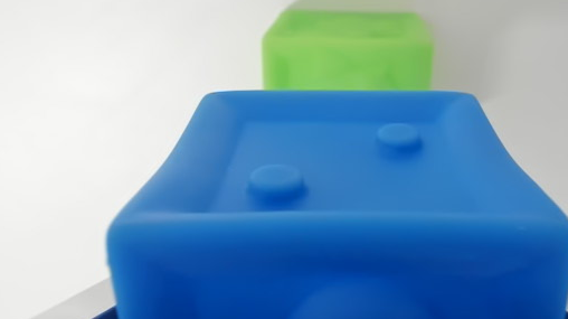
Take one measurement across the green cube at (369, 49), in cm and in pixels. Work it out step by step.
True size: about 5.3 cm
Endpoints: (263, 49), (432, 49)
Apparent size = 432 - 263 = 169 px
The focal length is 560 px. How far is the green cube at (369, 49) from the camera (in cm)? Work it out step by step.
Depth = focal length * true size / apparent size = 560 * 5.3 / 169 = 17.6 cm
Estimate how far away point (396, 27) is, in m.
0.204
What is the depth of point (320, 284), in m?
0.070
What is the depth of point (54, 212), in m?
0.251
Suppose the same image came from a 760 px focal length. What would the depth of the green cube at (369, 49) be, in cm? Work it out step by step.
Depth = focal length * true size / apparent size = 760 * 5.3 / 169 = 23.8 cm
